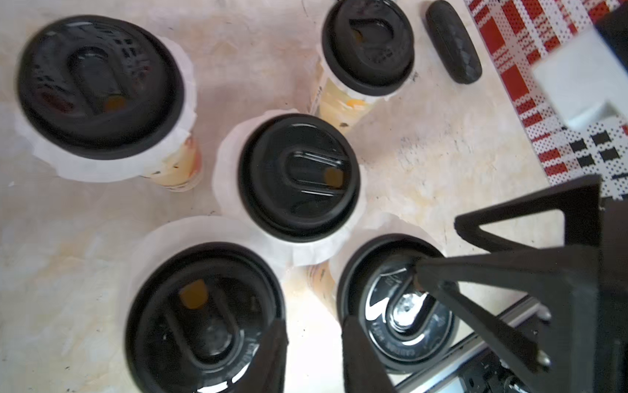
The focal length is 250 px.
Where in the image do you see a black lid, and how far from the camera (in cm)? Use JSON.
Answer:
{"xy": [297, 176], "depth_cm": 16.5}

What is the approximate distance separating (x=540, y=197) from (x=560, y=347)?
0.087 m

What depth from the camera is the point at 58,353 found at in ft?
0.859

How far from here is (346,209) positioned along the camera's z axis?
17.9 cm

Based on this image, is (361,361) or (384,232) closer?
(361,361)

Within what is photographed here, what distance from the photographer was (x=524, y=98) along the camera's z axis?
21.56 inches

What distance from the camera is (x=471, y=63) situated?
0.449 metres

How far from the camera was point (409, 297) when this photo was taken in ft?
0.551

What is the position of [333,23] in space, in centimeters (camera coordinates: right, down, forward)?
(1.7, -13.7, 20.8)

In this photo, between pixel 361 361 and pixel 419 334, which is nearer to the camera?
pixel 361 361

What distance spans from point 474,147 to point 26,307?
0.658 meters

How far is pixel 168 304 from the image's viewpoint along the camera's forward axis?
0.132m

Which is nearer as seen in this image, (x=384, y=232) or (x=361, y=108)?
(x=384, y=232)

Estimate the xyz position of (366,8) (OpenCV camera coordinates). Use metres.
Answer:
(0.044, -0.149, 0.208)

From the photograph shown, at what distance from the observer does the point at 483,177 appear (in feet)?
1.474

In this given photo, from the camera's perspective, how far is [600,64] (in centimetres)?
8.2

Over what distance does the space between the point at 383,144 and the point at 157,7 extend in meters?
0.393

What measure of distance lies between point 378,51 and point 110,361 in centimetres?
39.8
